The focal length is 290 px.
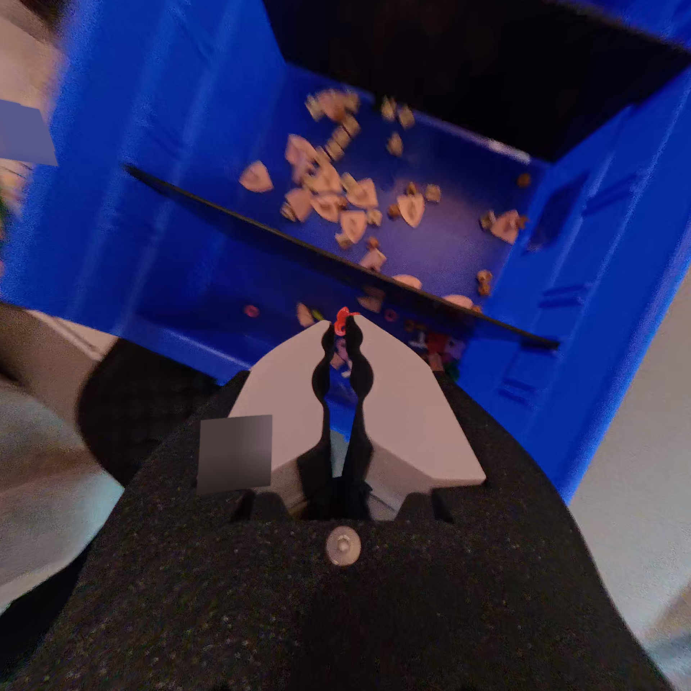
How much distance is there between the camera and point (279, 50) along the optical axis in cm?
17.6

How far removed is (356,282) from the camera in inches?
6.57

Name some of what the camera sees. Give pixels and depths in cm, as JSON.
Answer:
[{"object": "blue bin", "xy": [168, 157], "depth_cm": 14.0}, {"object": "black divider", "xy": [299, 247], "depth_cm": 13.0}]

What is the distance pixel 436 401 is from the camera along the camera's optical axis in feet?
0.274

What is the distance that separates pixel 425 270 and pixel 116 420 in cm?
23.3

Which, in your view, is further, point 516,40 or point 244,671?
point 516,40

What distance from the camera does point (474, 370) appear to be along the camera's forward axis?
0.565 ft

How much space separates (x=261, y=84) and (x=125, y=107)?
93 millimetres

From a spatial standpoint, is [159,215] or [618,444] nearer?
[159,215]

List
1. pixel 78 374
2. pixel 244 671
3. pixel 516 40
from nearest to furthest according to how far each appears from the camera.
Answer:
1. pixel 244 671
2. pixel 516 40
3. pixel 78 374

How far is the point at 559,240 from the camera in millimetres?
143

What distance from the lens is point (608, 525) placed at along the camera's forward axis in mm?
186

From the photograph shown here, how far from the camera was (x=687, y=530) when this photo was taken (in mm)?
182

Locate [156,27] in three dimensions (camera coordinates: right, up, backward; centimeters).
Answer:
(-7.4, 12.5, -11.4)

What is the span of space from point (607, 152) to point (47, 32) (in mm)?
384

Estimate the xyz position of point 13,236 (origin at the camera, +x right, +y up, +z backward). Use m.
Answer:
(-0.120, 0.039, -0.104)

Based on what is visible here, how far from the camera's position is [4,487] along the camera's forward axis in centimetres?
21.1

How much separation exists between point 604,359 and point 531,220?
0.112 metres
